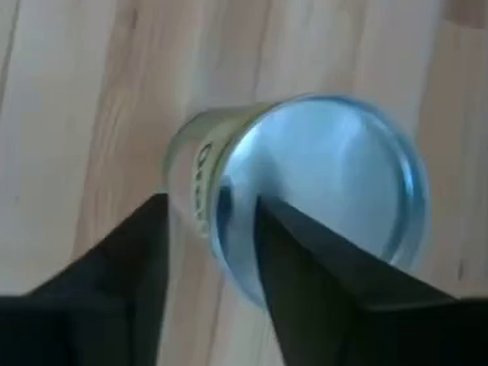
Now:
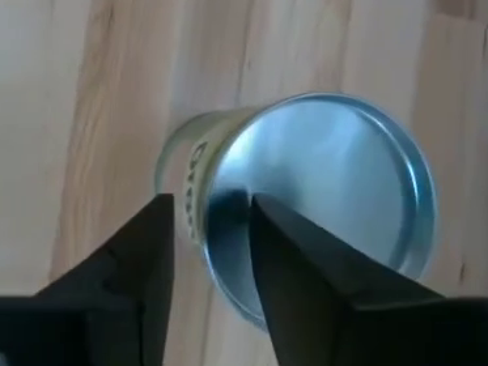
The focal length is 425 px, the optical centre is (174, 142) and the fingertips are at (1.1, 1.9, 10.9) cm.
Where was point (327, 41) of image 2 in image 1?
[341, 42]
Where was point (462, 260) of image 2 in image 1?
[460, 260]
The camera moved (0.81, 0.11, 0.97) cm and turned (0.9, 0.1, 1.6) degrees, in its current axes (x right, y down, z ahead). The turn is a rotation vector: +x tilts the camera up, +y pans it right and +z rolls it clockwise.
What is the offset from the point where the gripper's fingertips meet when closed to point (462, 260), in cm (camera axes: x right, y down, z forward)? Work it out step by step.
Same point in image 1: (460, 260)
Lens distortion: small
With the camera's turn undone = (460, 260) rotated by (-0.9, -0.1, -1.6) degrees = (463, 259)
Shift in x = 463 − 462 = 1 px, too small to triangulate
Estimated depth ≈ 22.7 cm
Right of the camera ≈ 15.6 cm
Down from the camera ≈ 6.4 cm
From the fingertips = (right, down, depth) − fingertips = (15.6, 6.4, 22.7) − (1.1, 1.9, 10.9) = (14.5, 4.5, 11.8) cm
Between the fingers? no
